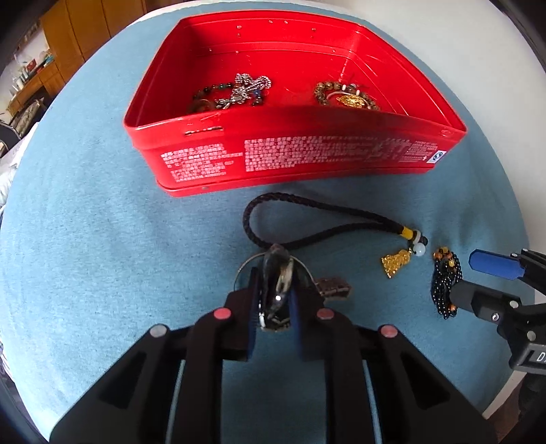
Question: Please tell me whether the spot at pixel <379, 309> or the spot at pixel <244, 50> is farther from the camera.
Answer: the spot at pixel <244, 50>

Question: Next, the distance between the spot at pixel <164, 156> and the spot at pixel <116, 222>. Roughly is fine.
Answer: approximately 7cm

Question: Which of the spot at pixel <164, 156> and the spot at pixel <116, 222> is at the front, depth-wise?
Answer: the spot at pixel <164, 156>

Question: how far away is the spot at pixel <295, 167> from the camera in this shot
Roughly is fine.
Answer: approximately 13cm

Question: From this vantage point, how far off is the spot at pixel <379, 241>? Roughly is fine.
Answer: approximately 14cm

